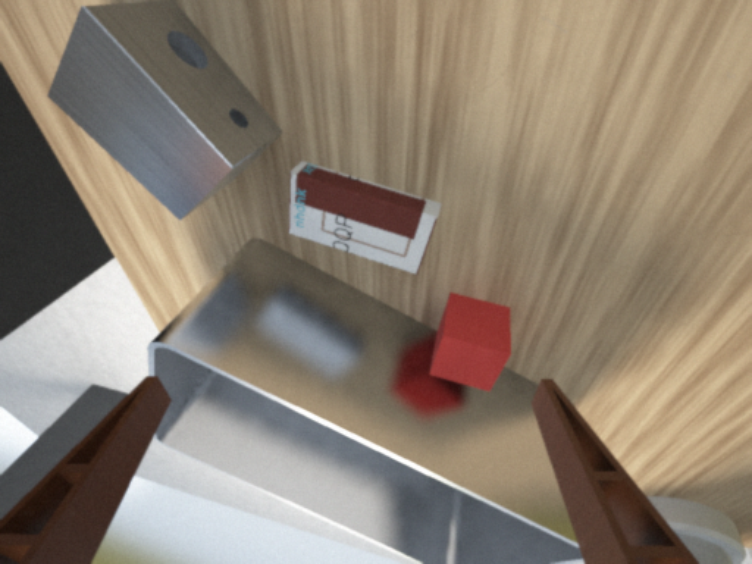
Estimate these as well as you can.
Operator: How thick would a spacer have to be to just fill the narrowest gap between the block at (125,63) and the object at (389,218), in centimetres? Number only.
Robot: 1.5
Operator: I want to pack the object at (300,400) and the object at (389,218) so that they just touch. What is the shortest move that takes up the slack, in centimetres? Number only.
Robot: 2.6
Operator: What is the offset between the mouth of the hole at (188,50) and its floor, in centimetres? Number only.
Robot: 0.7
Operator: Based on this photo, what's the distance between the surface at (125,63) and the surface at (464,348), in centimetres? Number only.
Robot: 17.7
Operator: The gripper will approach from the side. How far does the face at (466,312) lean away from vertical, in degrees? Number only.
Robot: 0
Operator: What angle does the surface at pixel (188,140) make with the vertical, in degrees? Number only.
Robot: 90
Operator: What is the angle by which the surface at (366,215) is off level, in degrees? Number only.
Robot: 0
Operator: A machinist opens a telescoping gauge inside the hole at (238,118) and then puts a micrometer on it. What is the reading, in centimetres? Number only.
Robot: 0.9
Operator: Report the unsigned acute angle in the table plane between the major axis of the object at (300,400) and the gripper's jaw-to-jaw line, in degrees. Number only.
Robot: 25
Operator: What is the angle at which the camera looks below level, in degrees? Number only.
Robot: 48
